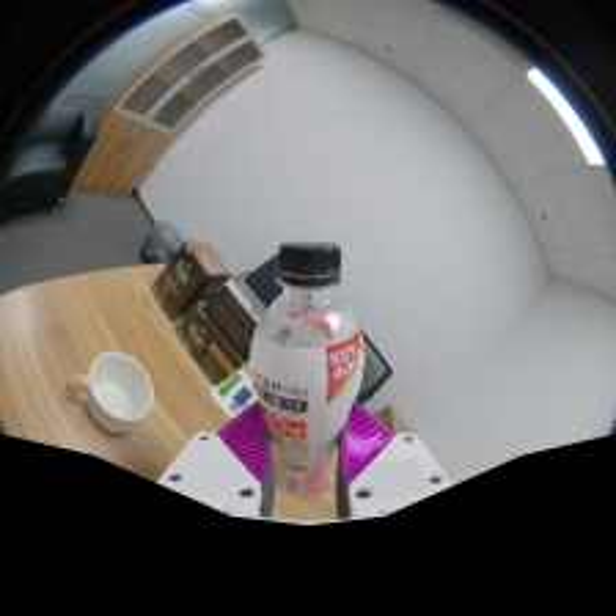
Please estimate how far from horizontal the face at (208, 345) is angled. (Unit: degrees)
90°.
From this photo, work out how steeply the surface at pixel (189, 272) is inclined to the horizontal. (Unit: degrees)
89°.
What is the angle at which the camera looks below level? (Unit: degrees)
15°.
